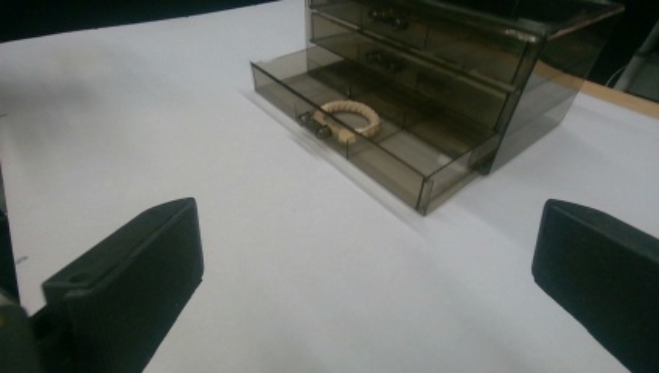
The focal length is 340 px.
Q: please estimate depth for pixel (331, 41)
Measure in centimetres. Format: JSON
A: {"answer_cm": 33.3}
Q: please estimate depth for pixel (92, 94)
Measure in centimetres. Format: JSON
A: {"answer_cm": 33.7}
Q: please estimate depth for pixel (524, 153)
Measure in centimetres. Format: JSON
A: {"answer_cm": 28.3}
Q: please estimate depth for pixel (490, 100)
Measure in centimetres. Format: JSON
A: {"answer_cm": 22.8}
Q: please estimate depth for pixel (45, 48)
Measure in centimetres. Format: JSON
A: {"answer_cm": 41.8}
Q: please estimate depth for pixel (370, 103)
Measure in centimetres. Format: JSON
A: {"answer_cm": 32.2}
